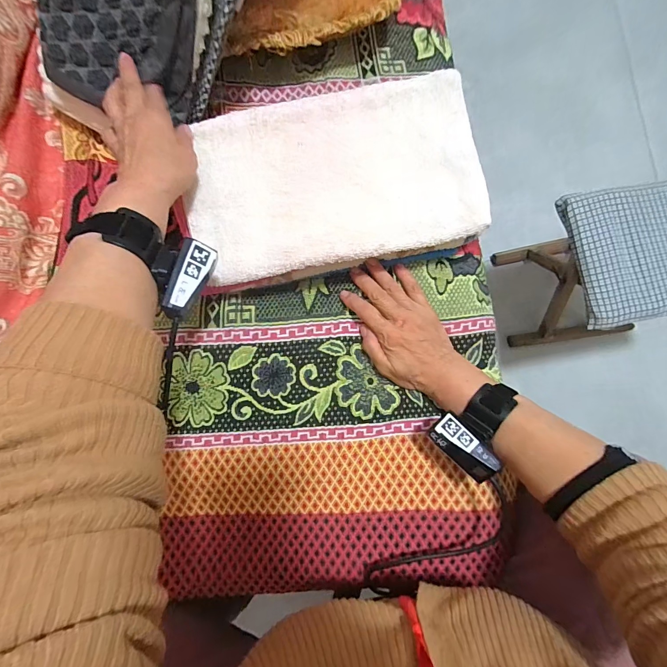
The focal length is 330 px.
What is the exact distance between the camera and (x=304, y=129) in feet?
1.185

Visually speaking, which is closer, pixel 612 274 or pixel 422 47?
pixel 422 47

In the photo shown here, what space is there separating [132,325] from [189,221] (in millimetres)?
187

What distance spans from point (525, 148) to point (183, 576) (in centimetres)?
120.1

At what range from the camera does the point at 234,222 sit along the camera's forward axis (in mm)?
359

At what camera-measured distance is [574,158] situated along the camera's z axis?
930mm

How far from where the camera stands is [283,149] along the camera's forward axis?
359 mm

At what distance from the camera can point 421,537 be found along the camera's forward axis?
36.2cm

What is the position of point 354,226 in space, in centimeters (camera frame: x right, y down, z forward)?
(2.2, -11.0, 34.5)

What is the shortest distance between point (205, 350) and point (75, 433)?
22.2 centimetres

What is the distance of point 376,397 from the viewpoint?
0.382m

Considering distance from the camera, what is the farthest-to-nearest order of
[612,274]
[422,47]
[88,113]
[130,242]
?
[612,274], [422,47], [88,113], [130,242]

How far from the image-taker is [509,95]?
0.954 metres

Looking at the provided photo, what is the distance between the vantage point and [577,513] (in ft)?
0.900

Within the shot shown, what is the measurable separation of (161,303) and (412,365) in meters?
0.256

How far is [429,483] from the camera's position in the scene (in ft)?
1.201

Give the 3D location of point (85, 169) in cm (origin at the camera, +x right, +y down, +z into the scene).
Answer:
(-30.6, -20.1, 40.8)

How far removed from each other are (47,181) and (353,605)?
1.834 feet

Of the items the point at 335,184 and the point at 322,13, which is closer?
the point at 335,184

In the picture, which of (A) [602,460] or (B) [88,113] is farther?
(B) [88,113]

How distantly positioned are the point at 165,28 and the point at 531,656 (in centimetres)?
59.5

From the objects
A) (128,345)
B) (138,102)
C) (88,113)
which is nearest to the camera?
(128,345)

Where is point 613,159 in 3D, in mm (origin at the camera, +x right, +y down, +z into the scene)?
(746, -463, 908)
